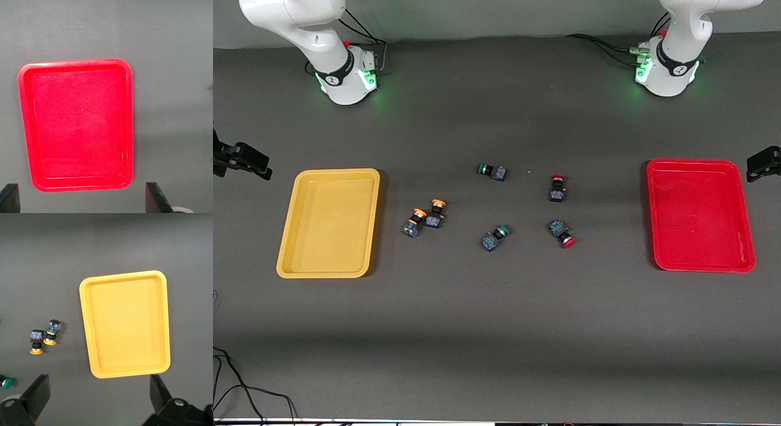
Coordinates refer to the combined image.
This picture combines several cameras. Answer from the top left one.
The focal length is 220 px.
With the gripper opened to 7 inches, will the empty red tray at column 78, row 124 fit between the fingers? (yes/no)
No
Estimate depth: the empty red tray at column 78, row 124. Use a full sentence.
The z-distance from the camera to the empty red tray at column 78, row 124 is 55 centimeters.
